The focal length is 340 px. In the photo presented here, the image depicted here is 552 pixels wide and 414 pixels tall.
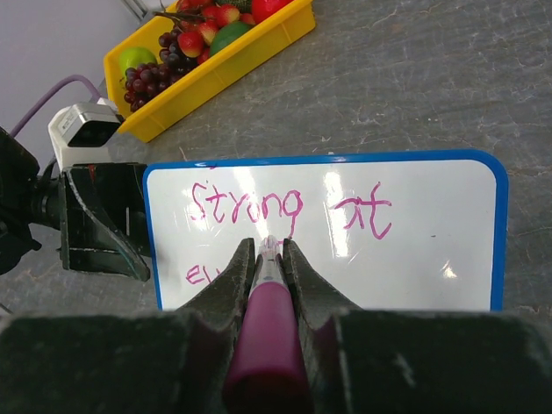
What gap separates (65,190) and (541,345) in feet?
1.149

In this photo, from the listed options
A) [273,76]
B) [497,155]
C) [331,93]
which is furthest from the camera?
[273,76]

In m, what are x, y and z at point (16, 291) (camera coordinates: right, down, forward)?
(-0.430, 0.140, 0.559)

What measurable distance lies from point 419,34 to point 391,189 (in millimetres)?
336

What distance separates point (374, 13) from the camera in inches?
19.83

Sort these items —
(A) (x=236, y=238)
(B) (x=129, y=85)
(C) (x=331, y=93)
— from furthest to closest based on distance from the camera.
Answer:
(B) (x=129, y=85) → (C) (x=331, y=93) → (A) (x=236, y=238)

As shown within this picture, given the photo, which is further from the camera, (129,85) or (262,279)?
(129,85)

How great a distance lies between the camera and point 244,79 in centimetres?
55.9

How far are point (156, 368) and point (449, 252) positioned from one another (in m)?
0.216

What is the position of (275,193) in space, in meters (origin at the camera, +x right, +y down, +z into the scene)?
(-0.001, -0.011, 0.267)

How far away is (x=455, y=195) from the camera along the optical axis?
204 millimetres

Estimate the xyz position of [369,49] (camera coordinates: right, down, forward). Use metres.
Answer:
(0.131, -0.220, 0.476)

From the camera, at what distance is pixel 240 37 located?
50.2 cm

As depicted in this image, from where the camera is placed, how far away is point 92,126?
324 millimetres

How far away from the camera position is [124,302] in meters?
0.455

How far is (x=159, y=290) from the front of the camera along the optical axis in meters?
0.349

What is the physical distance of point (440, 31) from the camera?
1.443 ft

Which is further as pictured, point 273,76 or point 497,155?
point 273,76

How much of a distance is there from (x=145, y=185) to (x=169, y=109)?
25.3cm

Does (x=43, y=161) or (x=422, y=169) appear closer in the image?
(x=422, y=169)

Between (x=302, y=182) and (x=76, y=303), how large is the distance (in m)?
0.418

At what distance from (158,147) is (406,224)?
463 millimetres

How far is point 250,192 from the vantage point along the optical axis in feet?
0.911
